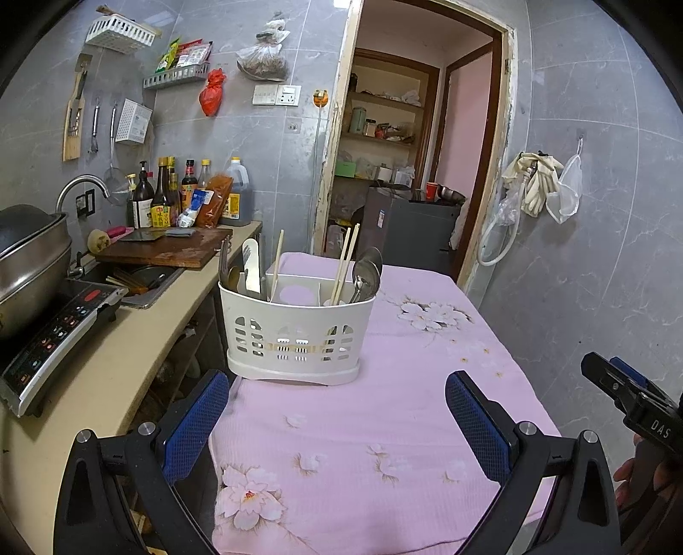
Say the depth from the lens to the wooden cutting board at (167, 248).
574 mm.
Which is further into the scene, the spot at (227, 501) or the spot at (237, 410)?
The spot at (237, 410).
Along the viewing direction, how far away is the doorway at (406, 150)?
2045 mm.
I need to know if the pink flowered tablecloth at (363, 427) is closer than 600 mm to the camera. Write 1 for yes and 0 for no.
1
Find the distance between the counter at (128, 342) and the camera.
316 mm.
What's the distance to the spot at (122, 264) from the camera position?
531 mm.
